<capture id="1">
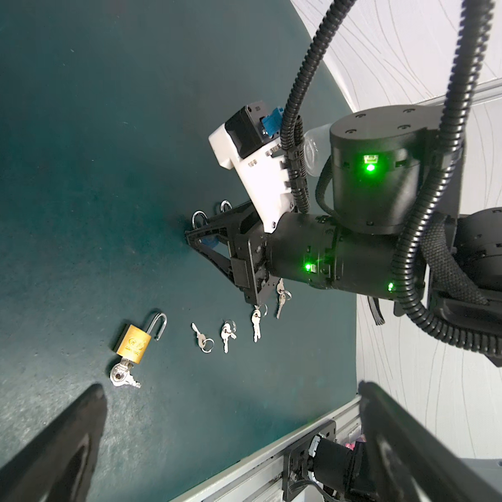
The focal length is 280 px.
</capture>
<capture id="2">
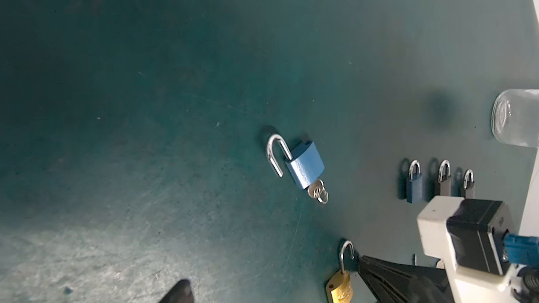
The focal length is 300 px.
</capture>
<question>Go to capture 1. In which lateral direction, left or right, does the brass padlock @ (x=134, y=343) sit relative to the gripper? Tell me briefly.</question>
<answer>The brass padlock @ (x=134, y=343)? left.</answer>
